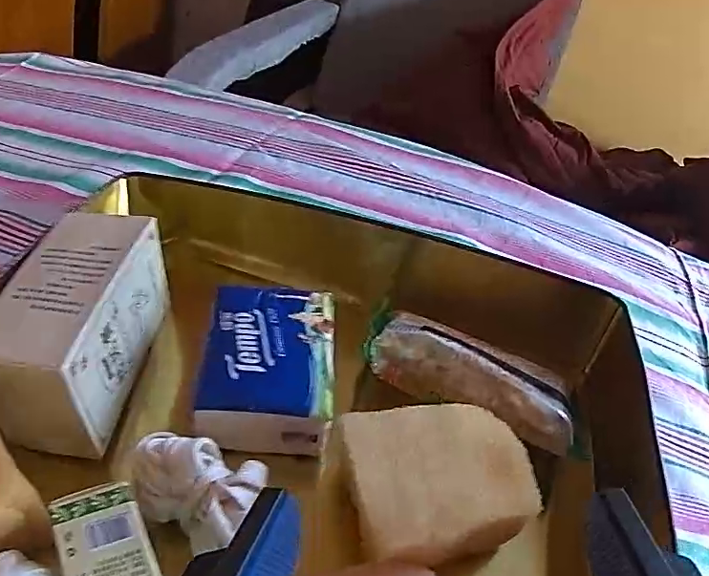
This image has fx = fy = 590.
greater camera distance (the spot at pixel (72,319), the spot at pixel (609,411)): the spot at pixel (609,411)
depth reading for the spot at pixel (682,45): 80 cm
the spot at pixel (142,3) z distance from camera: 112 cm
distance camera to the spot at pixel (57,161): 39 cm
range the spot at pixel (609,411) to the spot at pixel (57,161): 40 cm
